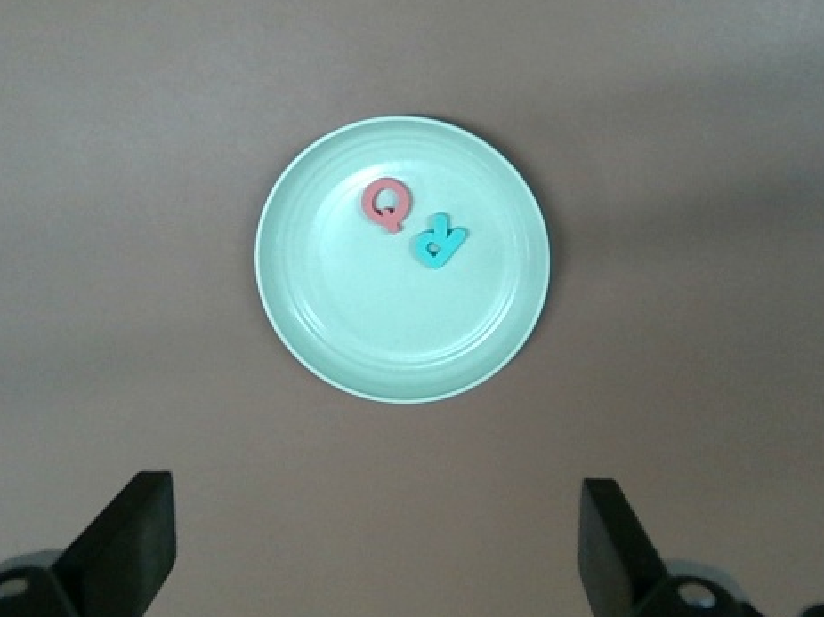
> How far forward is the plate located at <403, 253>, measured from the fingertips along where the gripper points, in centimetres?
32.6 centimetres
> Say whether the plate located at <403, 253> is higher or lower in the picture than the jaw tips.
higher
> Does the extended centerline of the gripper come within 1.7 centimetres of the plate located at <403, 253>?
no
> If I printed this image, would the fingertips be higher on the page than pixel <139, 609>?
yes
